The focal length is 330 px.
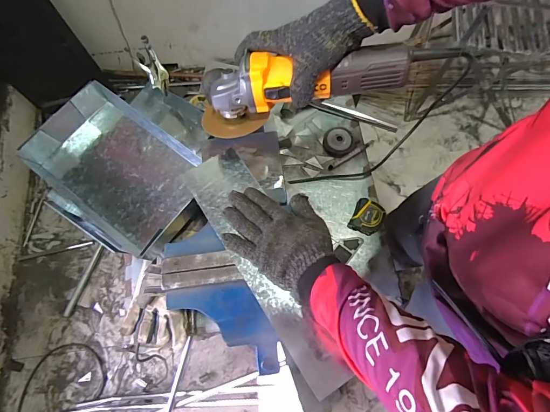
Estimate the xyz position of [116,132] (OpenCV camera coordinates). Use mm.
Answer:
(-376, -174, 786)

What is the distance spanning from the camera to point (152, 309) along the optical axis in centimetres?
69.8

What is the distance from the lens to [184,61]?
1.533 meters

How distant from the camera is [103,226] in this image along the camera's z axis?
0.710m

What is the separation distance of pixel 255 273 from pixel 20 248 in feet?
4.034

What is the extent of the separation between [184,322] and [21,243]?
0.993 m

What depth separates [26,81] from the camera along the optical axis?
1.254 metres

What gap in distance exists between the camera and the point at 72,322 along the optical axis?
3.971 feet

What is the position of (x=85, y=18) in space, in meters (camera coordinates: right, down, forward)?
(-0.711, -0.702, 1.244)

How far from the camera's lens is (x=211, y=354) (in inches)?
47.26

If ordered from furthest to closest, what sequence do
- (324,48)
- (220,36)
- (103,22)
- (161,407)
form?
1. (220,36)
2. (103,22)
3. (161,407)
4. (324,48)

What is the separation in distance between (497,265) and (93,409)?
1.313 meters

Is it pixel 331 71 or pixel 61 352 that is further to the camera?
pixel 61 352

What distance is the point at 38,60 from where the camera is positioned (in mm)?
1175

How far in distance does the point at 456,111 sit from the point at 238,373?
140.9cm

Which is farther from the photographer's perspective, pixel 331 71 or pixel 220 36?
pixel 220 36

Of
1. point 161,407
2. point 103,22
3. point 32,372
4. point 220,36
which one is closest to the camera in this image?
point 161,407

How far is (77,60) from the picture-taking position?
1.280 meters

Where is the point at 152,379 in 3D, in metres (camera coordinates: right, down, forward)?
(-0.424, 0.603, 1.151)

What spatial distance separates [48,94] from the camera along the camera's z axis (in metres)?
1.394

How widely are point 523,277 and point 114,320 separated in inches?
50.91

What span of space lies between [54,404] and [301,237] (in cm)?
119.5

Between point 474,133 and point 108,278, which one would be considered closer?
point 108,278
